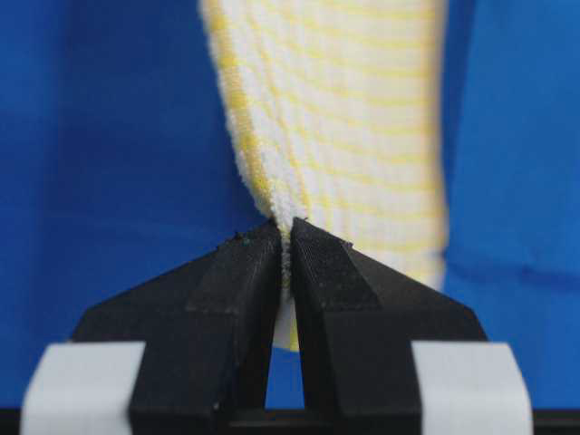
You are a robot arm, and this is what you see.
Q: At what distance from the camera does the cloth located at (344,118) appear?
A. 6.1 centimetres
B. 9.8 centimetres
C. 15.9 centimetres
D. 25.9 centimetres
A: D. 25.9 centimetres
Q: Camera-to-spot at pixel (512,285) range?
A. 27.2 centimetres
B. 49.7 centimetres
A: A. 27.2 centimetres
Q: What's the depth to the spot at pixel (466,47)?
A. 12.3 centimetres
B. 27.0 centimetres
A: B. 27.0 centimetres
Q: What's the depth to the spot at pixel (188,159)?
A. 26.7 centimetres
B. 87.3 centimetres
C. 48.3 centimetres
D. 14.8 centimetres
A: A. 26.7 centimetres
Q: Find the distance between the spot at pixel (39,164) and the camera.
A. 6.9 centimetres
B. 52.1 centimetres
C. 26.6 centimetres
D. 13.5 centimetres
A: C. 26.6 centimetres
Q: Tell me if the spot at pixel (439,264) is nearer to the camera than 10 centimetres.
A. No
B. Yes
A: A. No
